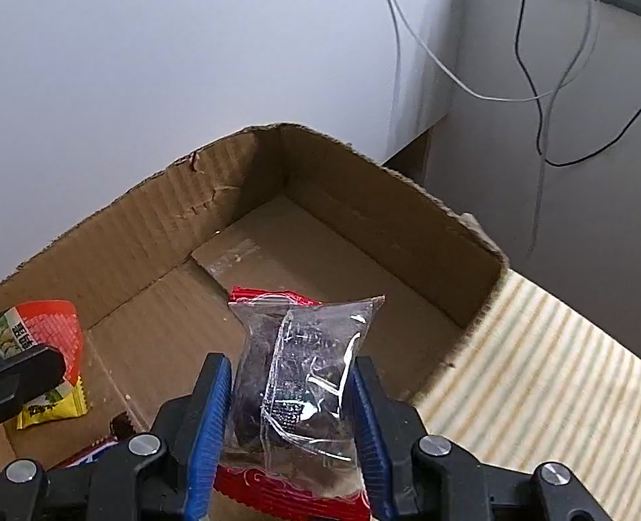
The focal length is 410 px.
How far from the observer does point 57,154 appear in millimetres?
199

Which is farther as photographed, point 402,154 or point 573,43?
point 402,154

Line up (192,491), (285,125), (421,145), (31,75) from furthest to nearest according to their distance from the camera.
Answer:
1. (421,145)
2. (285,125)
3. (31,75)
4. (192,491)

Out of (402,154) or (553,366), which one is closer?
(553,366)

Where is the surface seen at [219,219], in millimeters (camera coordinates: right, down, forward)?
(-64, -26, 255)

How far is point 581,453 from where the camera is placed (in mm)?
169

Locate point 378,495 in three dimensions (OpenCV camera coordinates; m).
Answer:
(0.013, 0.047, 0.074)

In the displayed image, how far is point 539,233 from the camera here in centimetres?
57.1

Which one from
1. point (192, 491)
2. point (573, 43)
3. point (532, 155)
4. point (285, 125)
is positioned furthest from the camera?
point (532, 155)

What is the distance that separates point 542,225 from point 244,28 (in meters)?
0.51

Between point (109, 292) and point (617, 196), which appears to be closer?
point (109, 292)

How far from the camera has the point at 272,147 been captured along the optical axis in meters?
0.25

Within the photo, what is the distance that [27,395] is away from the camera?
4.39 inches

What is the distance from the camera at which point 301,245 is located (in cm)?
25.3

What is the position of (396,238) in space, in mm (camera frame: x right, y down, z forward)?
(42, -12, 227)

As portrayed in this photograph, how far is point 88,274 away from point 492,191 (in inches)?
22.43

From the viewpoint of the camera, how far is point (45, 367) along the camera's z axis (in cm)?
11.9

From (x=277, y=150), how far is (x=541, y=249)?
0.50 meters

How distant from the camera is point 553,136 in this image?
469mm

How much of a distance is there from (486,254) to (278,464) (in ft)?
0.42

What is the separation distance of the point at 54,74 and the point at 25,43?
27mm

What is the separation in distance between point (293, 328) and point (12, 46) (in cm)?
19.4

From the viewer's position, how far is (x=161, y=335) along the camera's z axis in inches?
8.52
